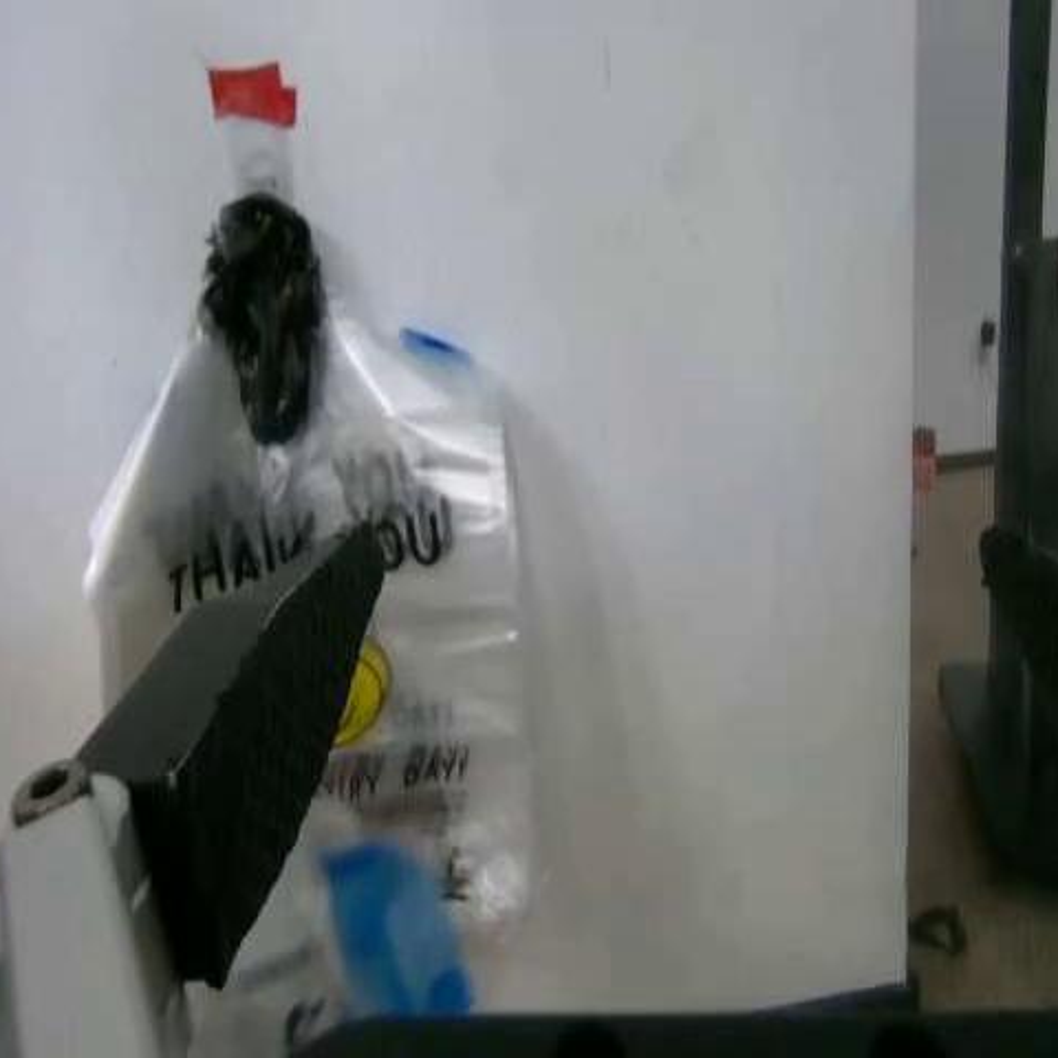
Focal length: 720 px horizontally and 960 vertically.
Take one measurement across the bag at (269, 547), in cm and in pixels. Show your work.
Actual size ≈ 27.5 cm
Edge pixels: (91, 558), (514, 533)
Size in the image = √((514 − 91)² + (558 − 533)²) = 424 px
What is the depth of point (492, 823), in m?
0.542
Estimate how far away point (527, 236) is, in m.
0.553
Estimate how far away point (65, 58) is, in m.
0.500
